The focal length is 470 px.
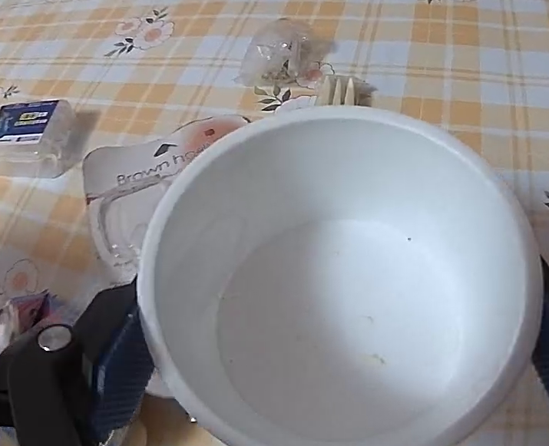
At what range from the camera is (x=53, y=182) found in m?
0.307

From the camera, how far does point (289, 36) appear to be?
1.029ft

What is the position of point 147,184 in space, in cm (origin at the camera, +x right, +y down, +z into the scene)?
(-7.3, -2.0, 26.5)

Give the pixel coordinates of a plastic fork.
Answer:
(345,94)

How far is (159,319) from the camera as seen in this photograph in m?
0.096

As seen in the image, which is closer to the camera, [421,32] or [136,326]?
[136,326]

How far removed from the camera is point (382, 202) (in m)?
0.119

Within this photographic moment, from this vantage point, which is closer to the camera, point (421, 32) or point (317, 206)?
point (317, 206)

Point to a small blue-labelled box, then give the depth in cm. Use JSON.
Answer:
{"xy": [27, 124], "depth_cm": 30.4}

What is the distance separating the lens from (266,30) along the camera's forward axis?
1.038 ft

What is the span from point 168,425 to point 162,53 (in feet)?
0.901

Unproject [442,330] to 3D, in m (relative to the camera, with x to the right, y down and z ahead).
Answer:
(0.039, 0.027, 0.106)

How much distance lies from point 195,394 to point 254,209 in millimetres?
49

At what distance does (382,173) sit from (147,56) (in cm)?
30.0

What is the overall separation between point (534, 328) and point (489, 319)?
1.3cm

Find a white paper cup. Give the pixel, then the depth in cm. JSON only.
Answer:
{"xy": [338, 289], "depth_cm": 12.0}

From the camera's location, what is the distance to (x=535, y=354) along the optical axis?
8.8 centimetres

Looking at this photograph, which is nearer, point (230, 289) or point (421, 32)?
point (230, 289)

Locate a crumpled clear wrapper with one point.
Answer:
(284, 47)

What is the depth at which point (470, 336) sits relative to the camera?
0.328ft

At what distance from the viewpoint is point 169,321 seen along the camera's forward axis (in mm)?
99
